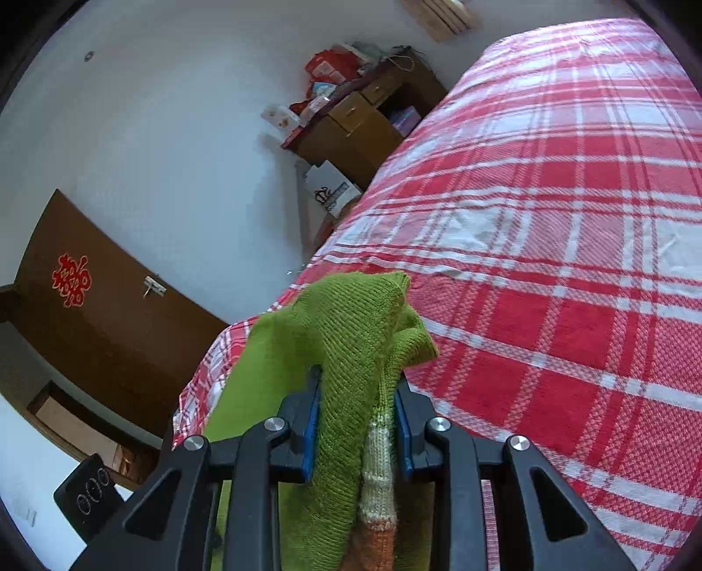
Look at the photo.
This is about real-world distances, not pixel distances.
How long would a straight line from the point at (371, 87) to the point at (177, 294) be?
It's about 169.6 cm.

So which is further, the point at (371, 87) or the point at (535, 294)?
The point at (371, 87) is farther.

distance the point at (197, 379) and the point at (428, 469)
~54.2 cm

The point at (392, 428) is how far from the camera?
Estimated at 8.5 cm.

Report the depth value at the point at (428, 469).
That's 6.3 cm.

